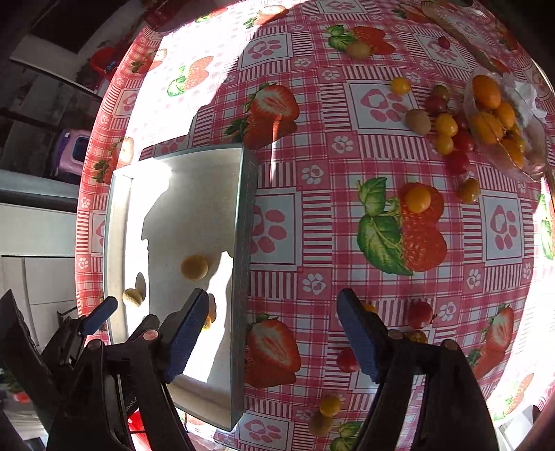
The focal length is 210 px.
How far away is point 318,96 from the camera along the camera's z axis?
0.180m

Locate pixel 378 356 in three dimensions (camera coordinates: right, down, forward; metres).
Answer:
(0.040, 0.046, 0.064)

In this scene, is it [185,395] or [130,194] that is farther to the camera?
[130,194]

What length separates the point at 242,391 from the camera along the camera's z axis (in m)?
0.180

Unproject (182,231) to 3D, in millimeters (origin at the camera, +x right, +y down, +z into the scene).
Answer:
(-96, -6, 215)

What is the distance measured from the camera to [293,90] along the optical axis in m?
0.189

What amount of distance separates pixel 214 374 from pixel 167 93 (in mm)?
401

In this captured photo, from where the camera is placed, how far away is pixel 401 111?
0.153m

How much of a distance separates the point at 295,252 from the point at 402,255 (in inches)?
3.62

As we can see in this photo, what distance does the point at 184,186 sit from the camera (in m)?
0.218

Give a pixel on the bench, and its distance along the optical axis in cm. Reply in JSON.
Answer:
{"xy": [312, 146], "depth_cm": 18.0}

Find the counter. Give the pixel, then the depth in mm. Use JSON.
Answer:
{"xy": [347, 243], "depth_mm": 168}

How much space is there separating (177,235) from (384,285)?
21.0cm

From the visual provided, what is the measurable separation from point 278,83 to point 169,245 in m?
0.220

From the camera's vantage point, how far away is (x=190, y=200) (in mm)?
214

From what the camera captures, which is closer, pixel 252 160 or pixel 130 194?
pixel 252 160

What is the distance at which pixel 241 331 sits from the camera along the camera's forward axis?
0.173 metres

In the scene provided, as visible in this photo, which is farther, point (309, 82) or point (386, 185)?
point (309, 82)

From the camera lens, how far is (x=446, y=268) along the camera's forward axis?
0.451 ft
